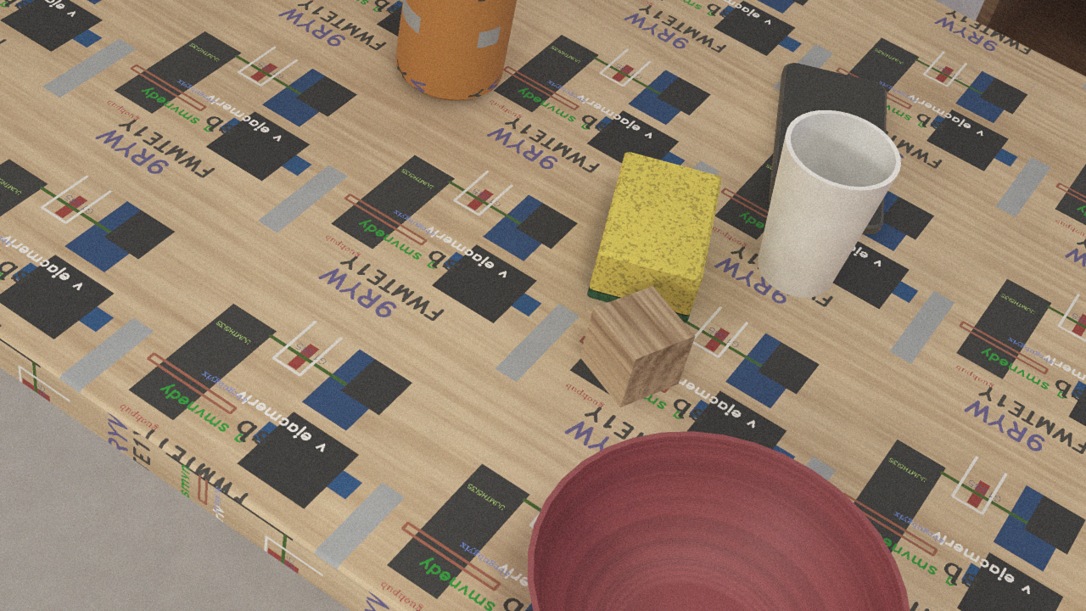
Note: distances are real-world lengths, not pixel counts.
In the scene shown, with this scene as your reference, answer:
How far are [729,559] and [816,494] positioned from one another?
0.190 feet

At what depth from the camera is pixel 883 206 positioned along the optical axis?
3.551ft

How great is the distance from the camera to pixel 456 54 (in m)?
1.057

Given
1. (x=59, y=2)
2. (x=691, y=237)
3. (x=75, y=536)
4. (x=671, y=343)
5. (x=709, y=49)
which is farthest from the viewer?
(x=75, y=536)

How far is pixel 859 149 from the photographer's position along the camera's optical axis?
99.6cm

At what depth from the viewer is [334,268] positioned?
97.1 centimetres

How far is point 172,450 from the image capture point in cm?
86.4

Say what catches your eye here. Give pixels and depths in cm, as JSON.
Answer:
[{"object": "sponge", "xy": [657, 232], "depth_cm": 98.1}]

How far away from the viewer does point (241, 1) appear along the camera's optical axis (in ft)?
3.693

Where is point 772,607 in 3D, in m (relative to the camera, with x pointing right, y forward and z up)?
(0.117, 0.852, -0.154)

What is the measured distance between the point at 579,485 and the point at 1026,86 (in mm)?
566

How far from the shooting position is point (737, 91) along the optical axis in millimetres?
1150

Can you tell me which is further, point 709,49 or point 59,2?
point 709,49

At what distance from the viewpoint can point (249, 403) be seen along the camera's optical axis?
0.893 metres

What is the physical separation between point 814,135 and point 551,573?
33.6 centimetres

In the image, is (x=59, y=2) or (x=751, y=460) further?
(x=59, y=2)

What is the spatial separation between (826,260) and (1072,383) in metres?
0.170

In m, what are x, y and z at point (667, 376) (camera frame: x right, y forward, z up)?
(0.070, 0.941, -0.040)
